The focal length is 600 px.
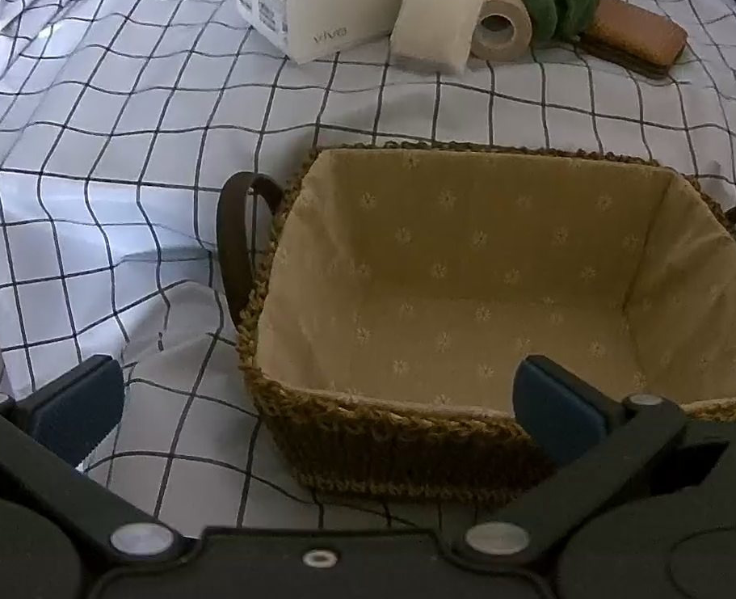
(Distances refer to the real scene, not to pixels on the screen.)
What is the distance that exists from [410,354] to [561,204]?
12.4cm

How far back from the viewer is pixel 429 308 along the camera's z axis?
1.195ft

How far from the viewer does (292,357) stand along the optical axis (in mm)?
249

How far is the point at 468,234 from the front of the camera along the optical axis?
0.350 meters

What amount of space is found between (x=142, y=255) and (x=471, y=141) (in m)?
0.212

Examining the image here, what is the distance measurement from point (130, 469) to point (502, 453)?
0.160 m

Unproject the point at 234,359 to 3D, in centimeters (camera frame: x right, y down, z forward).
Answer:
(-6.6, 3.1, 29.7)

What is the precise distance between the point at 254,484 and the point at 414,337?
13.7 cm

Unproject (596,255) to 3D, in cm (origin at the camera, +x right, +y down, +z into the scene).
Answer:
(14.0, -2.4, 35.0)

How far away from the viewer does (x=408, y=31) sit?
35.5cm

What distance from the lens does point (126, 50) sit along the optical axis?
0.385 meters

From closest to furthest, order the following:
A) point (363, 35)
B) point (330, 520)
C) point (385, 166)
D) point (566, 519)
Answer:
point (566, 519)
point (330, 520)
point (385, 166)
point (363, 35)

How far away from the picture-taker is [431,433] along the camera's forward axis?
0.197 m

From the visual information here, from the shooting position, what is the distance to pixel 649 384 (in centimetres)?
31.8

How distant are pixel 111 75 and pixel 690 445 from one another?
1.338 feet

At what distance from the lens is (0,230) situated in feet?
1.094

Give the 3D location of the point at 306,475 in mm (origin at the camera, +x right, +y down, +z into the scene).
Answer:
(-24, 72, 239)

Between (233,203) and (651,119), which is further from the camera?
(651,119)

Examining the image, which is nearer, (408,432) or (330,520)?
(408,432)

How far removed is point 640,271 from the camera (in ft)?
1.131

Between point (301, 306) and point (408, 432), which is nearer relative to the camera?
point (408, 432)

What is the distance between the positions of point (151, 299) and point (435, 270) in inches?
6.86

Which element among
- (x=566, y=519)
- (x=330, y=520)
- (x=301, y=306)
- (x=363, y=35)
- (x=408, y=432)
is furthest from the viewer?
(x=363, y=35)
